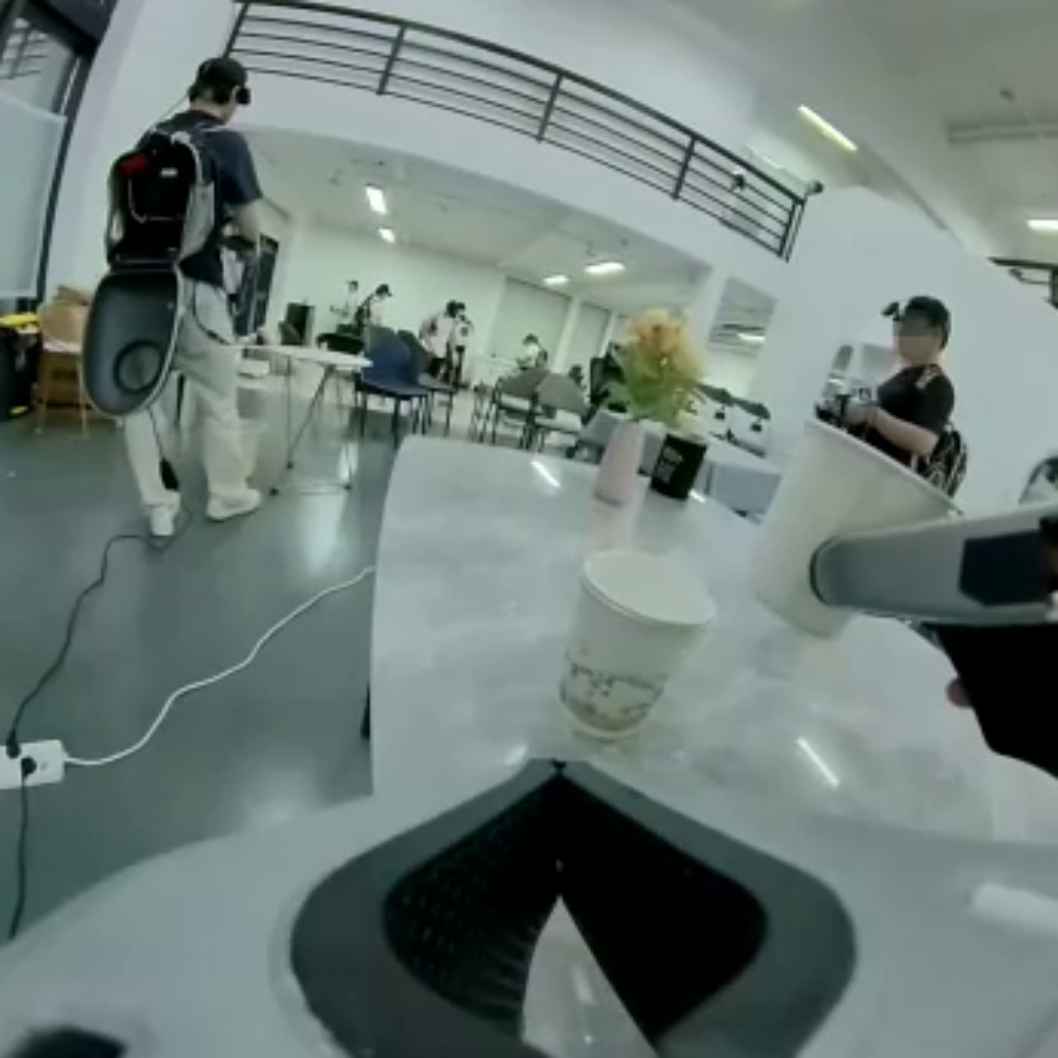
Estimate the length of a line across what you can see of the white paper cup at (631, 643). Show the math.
Actual size ~ 5.8 cm
Opposite edges: (573, 632), (687, 654)
Size in the image = sqrt((687 - 573)**2 + (654 - 632)**2) = 116 px
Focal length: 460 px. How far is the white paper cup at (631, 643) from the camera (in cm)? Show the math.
Distance = focal length * actual size / size in the image = 460 * 5.8 / 116 = 23.0 cm
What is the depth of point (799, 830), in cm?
21.4
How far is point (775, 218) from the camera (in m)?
4.43
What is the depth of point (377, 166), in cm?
355.0
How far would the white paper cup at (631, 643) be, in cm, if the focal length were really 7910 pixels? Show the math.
Distance = focal length * actual size / size in the image = 7910 * 5.8 / 116 = 395.5 cm
